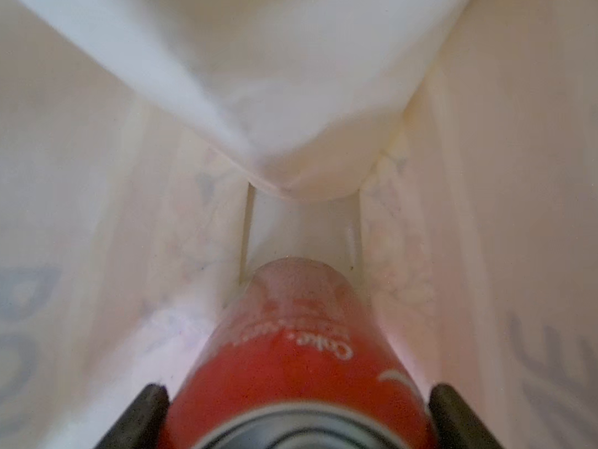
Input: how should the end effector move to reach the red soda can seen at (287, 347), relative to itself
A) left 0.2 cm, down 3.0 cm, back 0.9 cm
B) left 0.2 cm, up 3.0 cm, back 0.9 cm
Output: B
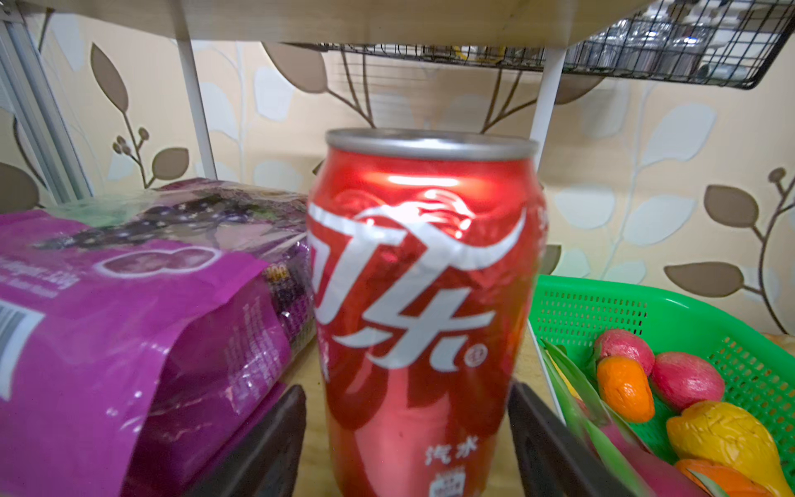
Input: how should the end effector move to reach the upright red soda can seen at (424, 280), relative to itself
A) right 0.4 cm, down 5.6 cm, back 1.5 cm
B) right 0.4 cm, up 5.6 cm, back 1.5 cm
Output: B
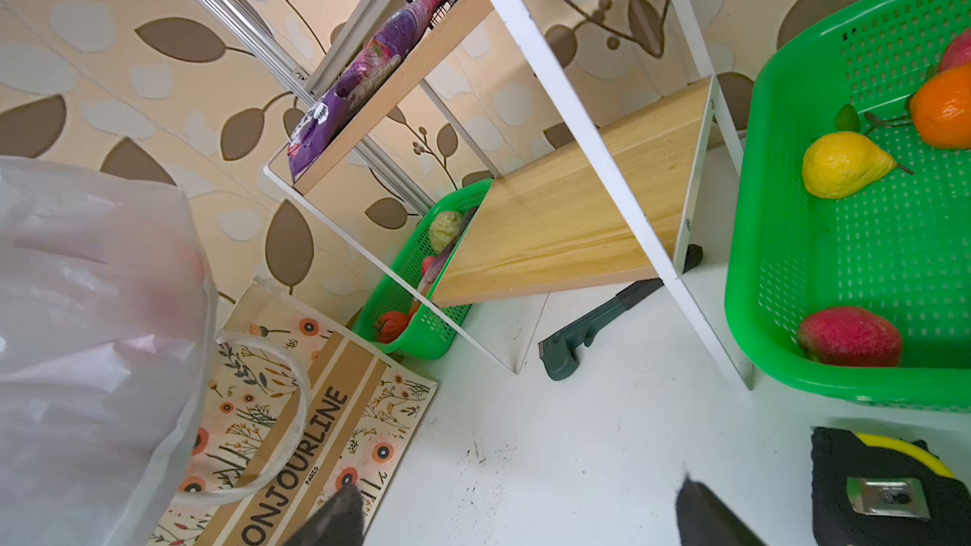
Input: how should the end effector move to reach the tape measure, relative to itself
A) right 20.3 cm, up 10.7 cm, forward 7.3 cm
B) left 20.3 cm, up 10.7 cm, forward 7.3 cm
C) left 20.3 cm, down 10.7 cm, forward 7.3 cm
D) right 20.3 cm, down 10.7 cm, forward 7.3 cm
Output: D
